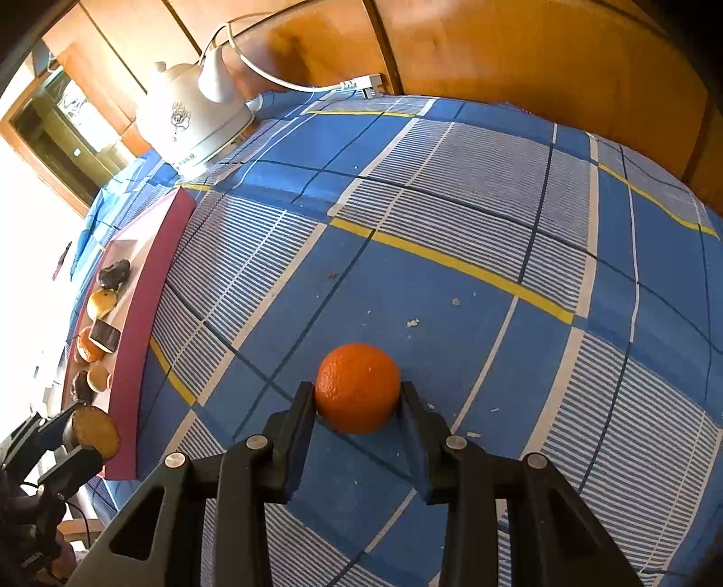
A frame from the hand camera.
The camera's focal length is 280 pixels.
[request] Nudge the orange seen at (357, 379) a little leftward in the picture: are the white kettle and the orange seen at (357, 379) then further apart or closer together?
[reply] Closer together.
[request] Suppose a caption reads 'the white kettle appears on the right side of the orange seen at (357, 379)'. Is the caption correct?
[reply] No.
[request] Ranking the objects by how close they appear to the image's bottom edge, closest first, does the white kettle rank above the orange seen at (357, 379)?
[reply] No.
